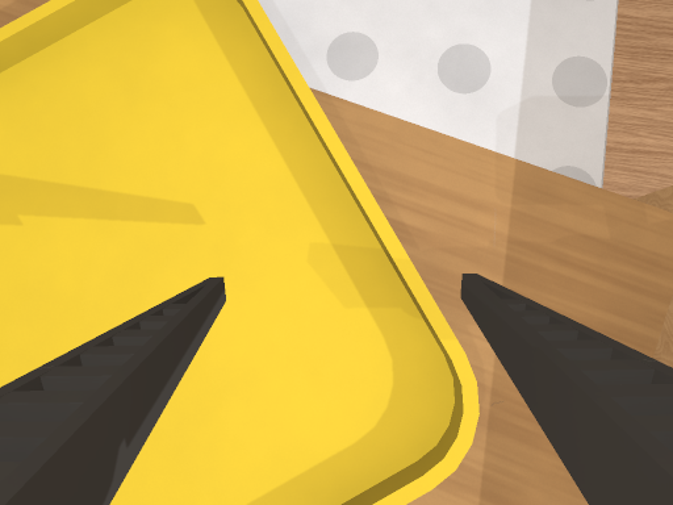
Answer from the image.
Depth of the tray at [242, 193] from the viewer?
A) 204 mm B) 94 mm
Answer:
A
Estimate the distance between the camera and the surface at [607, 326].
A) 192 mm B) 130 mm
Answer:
A
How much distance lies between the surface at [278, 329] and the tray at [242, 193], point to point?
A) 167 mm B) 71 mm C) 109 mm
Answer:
B
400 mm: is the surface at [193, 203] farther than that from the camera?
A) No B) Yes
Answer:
A
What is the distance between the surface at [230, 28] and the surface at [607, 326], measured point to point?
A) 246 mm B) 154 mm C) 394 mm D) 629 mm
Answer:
A
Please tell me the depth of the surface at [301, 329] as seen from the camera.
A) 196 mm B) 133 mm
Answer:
A
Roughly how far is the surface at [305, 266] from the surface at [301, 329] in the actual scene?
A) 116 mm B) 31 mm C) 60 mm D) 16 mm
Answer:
B
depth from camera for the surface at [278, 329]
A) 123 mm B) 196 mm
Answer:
B
